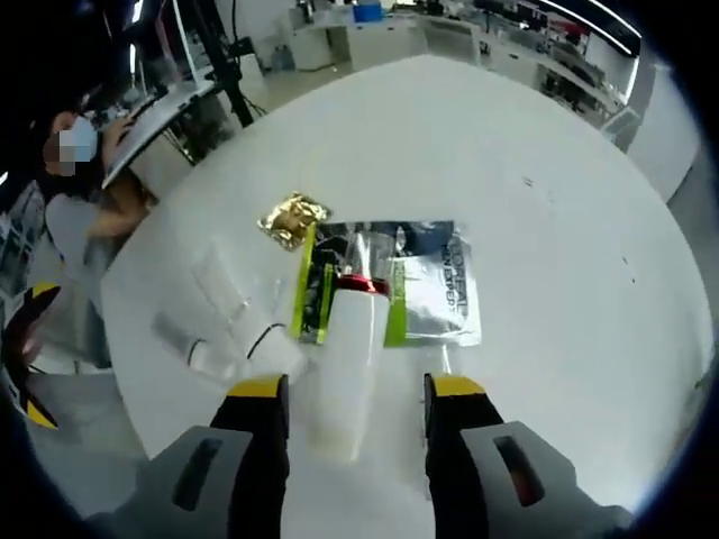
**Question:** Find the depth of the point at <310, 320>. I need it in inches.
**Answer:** 7.8 inches

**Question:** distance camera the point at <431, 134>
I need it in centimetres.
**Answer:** 29.9 centimetres

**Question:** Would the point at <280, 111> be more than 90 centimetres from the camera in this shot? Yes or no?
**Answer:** no

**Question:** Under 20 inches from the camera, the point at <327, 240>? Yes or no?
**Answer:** yes

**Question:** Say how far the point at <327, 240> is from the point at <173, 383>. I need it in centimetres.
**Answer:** 23.4 centimetres

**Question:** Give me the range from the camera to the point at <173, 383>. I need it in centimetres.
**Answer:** 18.2 centimetres

